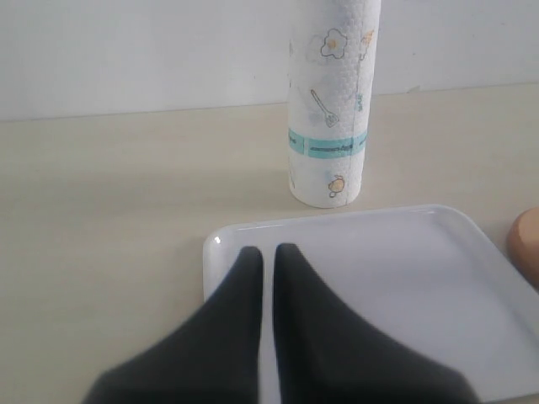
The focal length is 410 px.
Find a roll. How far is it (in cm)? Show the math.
Location: (330, 101)
Edge pixels: (288, 103), (370, 104)
Apparent span = √((370 − 288)² + (104 − 103)²) = 82 px
Actual span ≈ 7.9 cm
Depth = focal length × actual span / apparent span = 410 × 7.9 / 82 = 39.5 cm
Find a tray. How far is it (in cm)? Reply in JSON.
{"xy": [404, 279], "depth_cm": 35.7}
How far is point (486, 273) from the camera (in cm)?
36.0
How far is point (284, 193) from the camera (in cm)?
46.7
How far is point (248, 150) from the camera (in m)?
0.552
